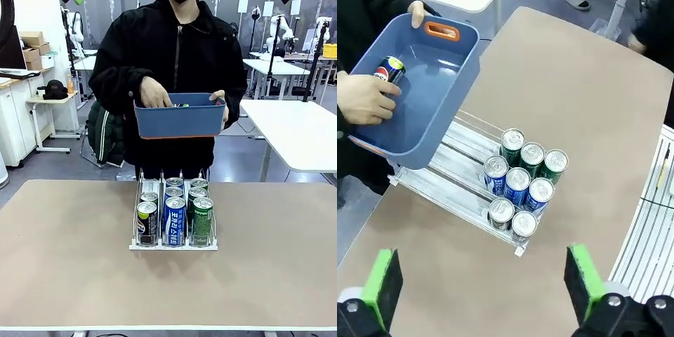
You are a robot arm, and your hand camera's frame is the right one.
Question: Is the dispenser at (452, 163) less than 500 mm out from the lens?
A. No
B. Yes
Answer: A

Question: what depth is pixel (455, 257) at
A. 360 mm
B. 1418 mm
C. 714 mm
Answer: C

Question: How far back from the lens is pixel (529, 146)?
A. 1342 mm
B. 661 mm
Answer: B

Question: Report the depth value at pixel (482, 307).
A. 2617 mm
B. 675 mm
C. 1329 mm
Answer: B

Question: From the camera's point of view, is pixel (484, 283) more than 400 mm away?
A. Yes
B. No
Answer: A

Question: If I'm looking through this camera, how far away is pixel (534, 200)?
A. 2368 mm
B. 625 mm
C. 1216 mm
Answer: B

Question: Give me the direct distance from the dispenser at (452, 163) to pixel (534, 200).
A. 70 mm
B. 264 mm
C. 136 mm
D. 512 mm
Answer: B

